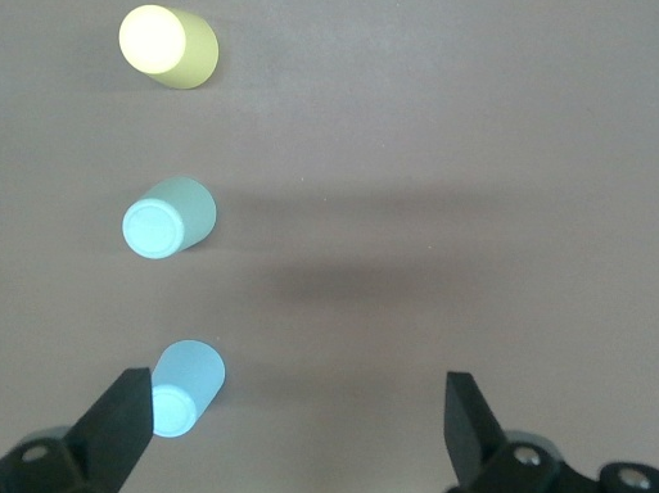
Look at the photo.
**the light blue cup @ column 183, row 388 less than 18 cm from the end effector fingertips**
no

